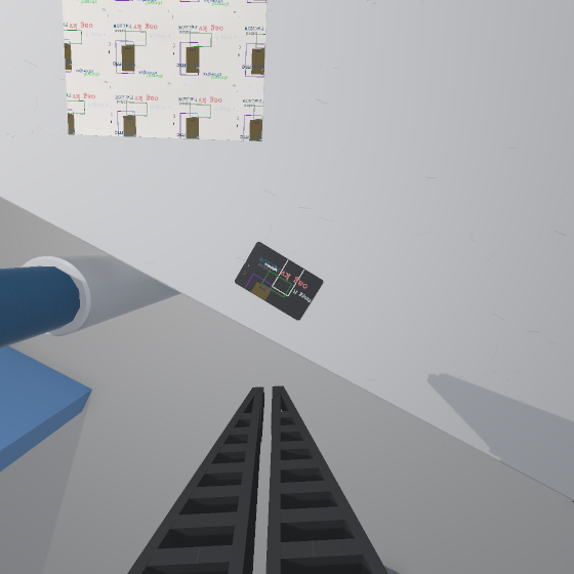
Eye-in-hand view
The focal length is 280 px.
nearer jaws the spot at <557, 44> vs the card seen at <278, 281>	card seen at <278, 281>
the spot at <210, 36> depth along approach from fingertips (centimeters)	24
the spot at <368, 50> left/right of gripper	right
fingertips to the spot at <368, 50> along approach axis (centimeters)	23
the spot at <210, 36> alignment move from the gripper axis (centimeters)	left 6 and up 24
